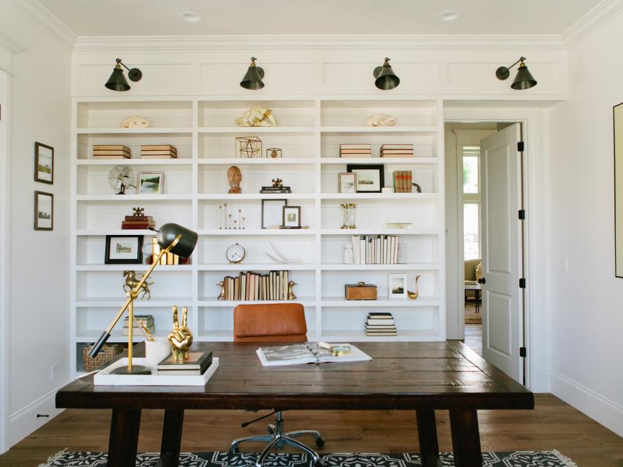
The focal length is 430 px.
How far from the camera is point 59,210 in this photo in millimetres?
3336

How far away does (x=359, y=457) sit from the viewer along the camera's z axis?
8.25ft

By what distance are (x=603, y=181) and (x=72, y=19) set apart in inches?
158

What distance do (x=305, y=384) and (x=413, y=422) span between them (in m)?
1.74

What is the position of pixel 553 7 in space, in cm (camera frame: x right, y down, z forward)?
(169, -158, 303)

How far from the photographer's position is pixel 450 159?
5559 millimetres

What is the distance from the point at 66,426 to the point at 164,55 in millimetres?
2902

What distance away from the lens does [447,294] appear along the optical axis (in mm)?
5528

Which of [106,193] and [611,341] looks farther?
[106,193]

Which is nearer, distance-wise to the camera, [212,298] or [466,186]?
[212,298]

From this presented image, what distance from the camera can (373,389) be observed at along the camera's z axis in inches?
62.0

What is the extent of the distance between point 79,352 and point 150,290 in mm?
758

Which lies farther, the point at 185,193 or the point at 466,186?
the point at 466,186

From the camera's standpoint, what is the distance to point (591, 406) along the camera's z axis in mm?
3160

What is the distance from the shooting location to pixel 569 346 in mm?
3461

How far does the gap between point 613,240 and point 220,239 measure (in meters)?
2.96

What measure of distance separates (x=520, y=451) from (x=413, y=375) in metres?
1.43

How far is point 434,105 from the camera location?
11.9ft

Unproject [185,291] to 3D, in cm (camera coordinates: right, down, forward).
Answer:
(-111, 51, 377)

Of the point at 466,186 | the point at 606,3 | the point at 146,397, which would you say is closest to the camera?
the point at 146,397

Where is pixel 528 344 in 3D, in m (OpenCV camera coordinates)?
(1.86, 0.95, 3.71)

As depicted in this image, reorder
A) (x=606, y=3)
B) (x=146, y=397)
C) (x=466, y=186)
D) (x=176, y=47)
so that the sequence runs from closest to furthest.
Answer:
(x=146, y=397), (x=606, y=3), (x=176, y=47), (x=466, y=186)

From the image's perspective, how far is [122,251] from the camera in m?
3.65
